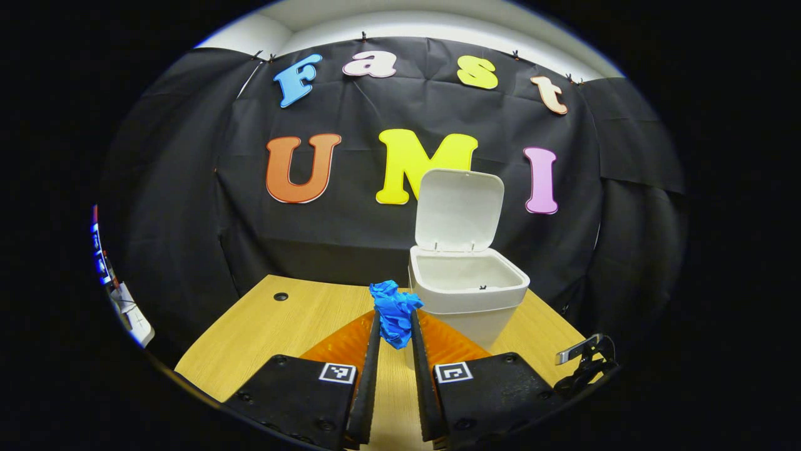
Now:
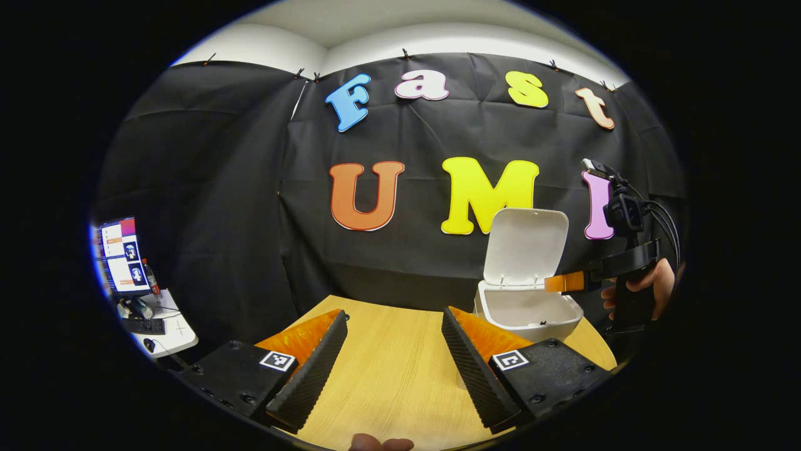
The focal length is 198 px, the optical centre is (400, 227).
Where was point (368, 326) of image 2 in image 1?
[307, 305]
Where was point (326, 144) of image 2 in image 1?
[267, 120]
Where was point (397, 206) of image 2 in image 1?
[332, 177]
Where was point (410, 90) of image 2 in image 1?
[358, 68]
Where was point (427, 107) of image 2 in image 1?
[371, 83]
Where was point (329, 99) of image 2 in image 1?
[277, 77]
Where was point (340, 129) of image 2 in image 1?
[282, 105]
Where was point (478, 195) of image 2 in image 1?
[413, 165]
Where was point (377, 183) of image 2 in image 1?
[313, 155]
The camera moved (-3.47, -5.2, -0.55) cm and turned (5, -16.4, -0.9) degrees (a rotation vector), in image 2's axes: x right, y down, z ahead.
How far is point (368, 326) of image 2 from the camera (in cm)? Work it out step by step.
Same point in image 1: (307, 305)
Lens distortion: too large to triangulate
Depth by eye: about 56.5 cm
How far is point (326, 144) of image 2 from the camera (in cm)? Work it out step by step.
Same point in image 1: (267, 120)
Lens distortion: too large to triangulate
Depth by eye: about 70.0 cm
